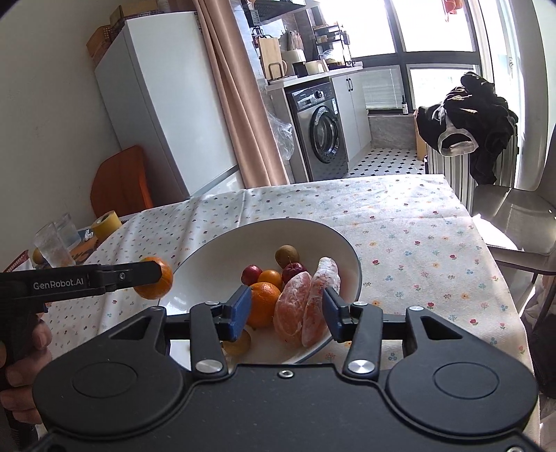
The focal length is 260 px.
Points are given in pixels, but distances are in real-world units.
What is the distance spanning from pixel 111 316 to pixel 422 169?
2.26 m

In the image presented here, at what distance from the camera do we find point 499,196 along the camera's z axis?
734 mm

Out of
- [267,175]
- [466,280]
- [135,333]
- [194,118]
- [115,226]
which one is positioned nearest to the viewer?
[135,333]

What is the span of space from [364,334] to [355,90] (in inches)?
101.57

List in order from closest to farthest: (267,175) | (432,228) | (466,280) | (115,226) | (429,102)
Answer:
(466,280) < (432,228) < (115,226) < (267,175) < (429,102)

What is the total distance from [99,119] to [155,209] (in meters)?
1.02

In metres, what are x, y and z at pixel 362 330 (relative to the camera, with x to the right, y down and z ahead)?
(0.024, 0.032, 0.075)

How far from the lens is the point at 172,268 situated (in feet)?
1.18

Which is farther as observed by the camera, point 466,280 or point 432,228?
point 432,228

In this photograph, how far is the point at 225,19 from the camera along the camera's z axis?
94.1cm

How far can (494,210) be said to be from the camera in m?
0.69

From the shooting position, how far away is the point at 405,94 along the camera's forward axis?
2.17 metres

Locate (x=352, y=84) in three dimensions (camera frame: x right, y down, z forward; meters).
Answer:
(0.622, -1.356, 2.103)

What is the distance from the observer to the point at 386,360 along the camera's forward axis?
174 millimetres

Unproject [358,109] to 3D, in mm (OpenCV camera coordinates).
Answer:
(707, -1164, 2253)

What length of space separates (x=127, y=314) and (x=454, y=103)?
119.1 centimetres

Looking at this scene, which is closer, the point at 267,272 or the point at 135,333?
the point at 135,333

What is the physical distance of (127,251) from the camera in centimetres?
44.3

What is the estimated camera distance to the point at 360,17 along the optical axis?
1913mm

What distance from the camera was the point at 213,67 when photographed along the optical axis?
1.02 meters

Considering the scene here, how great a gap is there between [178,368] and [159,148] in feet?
3.74

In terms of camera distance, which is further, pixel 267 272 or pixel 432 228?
pixel 432 228

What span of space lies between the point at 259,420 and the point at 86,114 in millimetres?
1598
